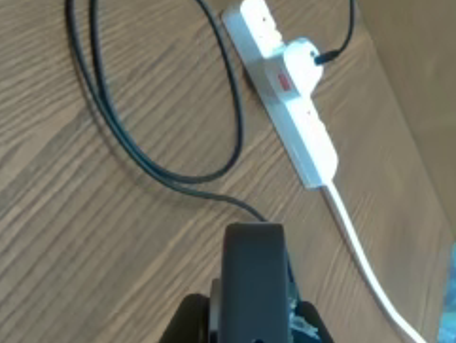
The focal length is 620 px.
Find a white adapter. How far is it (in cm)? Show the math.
Pixel: (284, 71)
Opposite edges: (264, 102), (323, 72)
Apparent size = √((323 - 264)² + (102 - 72)²) = 66 px
Actual size ≈ 6.5 cm
Depth = focal length × actual size / apparent size = 620 × 6.5 / 66 = 61.1 cm
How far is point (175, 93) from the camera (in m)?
0.503
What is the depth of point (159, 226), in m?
0.444
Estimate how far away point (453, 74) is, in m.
0.948
